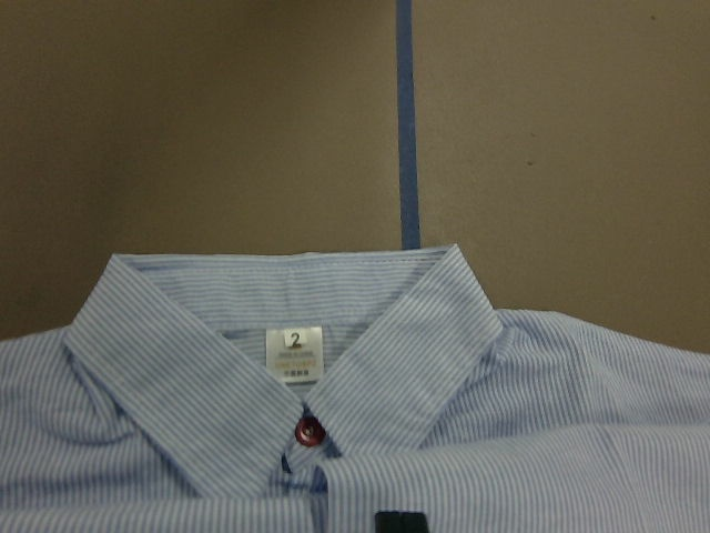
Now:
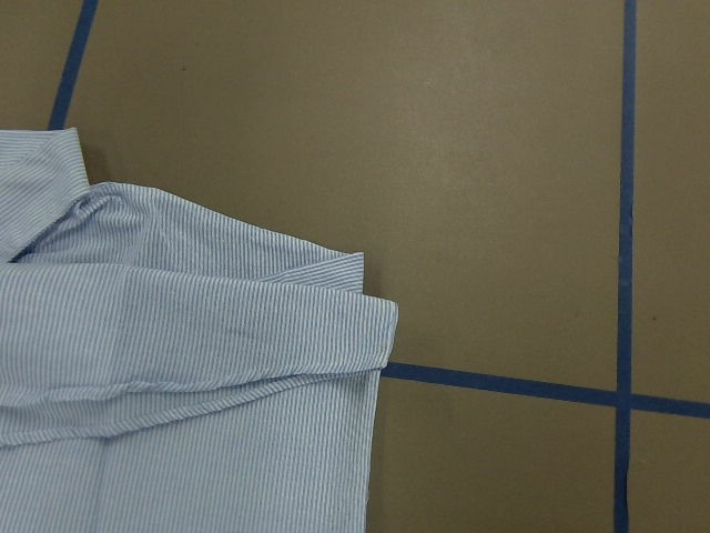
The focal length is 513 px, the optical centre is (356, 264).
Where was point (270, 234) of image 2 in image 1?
[698, 358]
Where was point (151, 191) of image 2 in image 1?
[556, 317]
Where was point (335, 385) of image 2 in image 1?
out of view
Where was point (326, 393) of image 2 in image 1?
out of view
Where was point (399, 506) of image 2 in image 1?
out of view
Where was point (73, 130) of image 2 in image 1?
[457, 248]
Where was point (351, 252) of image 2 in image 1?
out of view
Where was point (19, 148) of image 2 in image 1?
[387, 275]
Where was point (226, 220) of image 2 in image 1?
[648, 345]
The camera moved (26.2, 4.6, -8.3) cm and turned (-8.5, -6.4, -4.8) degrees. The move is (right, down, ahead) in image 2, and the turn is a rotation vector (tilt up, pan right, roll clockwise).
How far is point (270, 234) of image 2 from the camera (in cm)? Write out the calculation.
Same point in image 1: (698, 358)
Lens distortion: small
With the camera's turn undone = (698, 358) rotated by (8.5, 6.4, 4.8) degrees = (772, 318)
Disparity in x = 772 - 270 = 502 px
Pixels from centre = 772 - 356 = 416 px
Depth = (focal length · move right - pixels from centre · move ahead) / disparity = (513 · 26.2 - 416 · (-8.3)) / 502 = (13440.6 - (-3452.8)) / 502 = 16893.4 / 502 = 33.7 cm
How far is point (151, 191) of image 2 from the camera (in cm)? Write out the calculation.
Same point in image 1: (556, 317)
Lens distortion: small
With the camera's turn undone = (556, 317) rotated by (8.5, 6.4, 4.8) degrees = (621, 261)
Disparity in x = 621 - 151 = 470 px
Pixels from centre = 621 - 356 = 265 px
Depth = (focal length · move right - pixels from centre · move ahead) / disparity = (513 · 26.2 - 265 · (-8.3)) / 470 = (13440.6 - (-2199.5)) / 470 = 15640.1 / 470 = 33.3 cm
